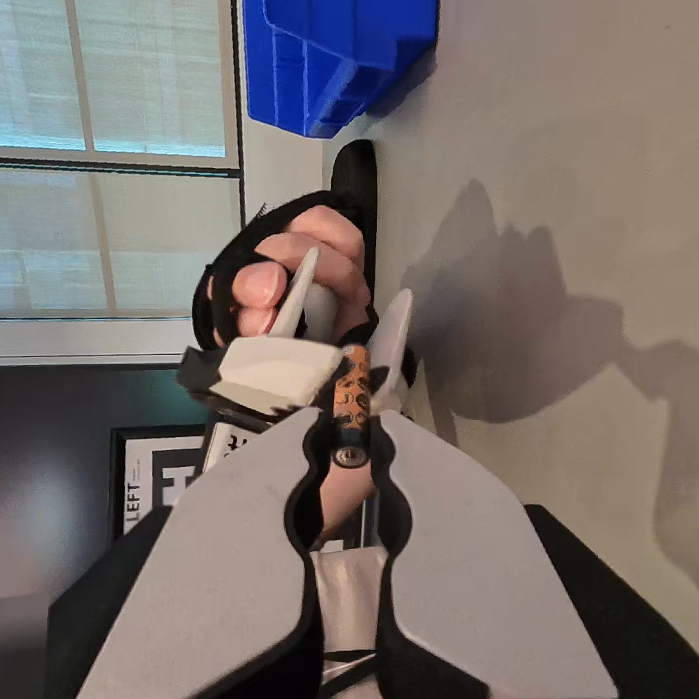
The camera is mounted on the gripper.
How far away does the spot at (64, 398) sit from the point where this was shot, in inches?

56.4

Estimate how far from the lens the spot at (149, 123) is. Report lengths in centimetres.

277.5

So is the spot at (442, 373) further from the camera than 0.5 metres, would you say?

No

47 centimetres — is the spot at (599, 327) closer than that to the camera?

Yes

